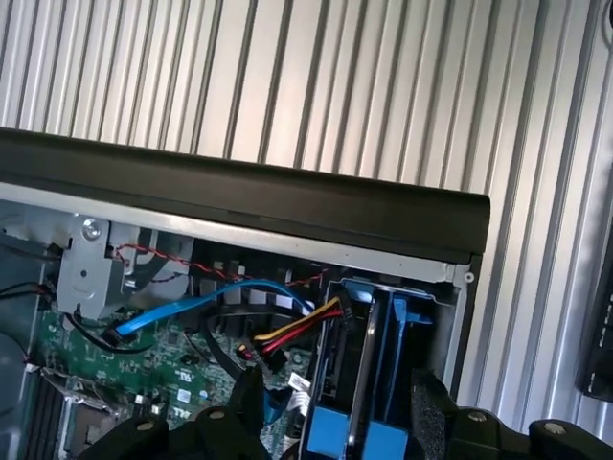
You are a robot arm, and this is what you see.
Input: Measured from the camera, is the spot at (x=426, y=250) farther than the spot at (x=144, y=331)?
Output: No
Input: please estimate depth for the spot at (x=421, y=339)
Output: Relative to the camera, the spot at (x=421, y=339) sits at a depth of 0.238m.
Input: how far away is the spot at (x=199, y=15) from the camera in this shot
Output: The camera is separated from the spot at (x=199, y=15) by 0.410m.
Input: Depth to the spot at (x=35, y=329), please.
Output: Seen from the camera, the spot at (x=35, y=329) lies at a depth of 0.415m.
